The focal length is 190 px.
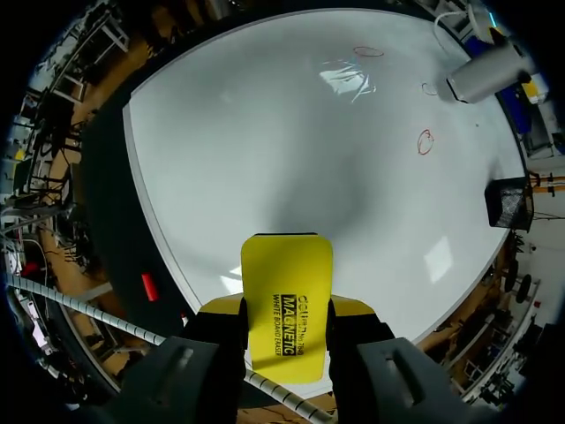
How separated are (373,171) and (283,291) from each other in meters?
0.161

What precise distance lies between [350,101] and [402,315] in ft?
0.918

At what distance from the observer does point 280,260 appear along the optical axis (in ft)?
0.288

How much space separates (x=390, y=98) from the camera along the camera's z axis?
0.591ft

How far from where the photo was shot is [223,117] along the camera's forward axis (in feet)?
0.598

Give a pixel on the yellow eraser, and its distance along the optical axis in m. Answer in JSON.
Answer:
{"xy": [286, 305], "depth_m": 0.086}

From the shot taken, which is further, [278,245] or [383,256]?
[383,256]

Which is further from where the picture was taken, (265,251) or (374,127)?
(374,127)

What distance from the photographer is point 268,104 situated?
0.182m

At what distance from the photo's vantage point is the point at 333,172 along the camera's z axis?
183mm

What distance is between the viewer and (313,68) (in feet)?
0.590

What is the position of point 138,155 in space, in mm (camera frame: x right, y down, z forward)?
(-204, -82, 184)

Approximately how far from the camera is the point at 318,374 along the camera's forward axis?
0.277 ft

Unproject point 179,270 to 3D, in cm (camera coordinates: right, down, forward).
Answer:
(-12.7, 6.4, 18.7)

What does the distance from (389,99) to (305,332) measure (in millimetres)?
265

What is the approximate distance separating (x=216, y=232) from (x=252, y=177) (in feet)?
0.225

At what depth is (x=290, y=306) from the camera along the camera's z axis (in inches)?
3.41
